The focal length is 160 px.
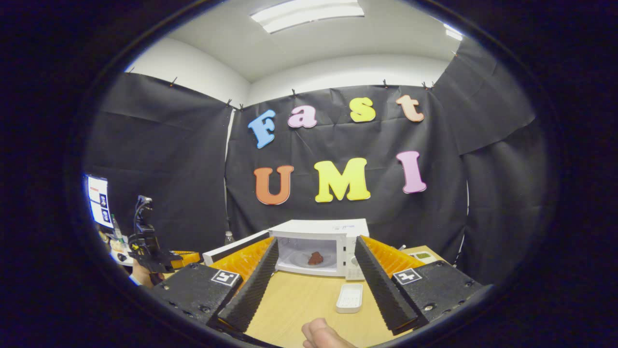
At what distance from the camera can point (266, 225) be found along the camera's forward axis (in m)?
1.016

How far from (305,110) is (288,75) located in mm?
1344

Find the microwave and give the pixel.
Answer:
(333, 244)

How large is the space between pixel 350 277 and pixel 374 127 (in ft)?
3.353

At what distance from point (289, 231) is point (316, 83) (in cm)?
189.6

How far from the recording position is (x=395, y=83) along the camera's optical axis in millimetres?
1038

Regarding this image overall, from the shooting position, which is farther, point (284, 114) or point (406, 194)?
point (284, 114)

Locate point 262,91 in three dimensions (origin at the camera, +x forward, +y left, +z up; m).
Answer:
(1.910, 0.717, 1.433)

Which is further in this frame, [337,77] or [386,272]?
[337,77]

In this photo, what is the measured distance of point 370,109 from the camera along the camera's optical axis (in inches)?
40.19

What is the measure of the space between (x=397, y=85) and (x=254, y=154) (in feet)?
4.624

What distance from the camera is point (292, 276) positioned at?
528 millimetres

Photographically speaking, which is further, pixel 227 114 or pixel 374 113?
pixel 227 114

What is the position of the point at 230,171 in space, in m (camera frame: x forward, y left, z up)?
(1.087, 0.622, 0.043)

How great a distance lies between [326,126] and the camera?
3.576 ft

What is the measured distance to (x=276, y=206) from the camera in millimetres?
1055

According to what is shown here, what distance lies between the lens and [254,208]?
3.397 feet

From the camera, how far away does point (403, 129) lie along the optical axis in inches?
35.86
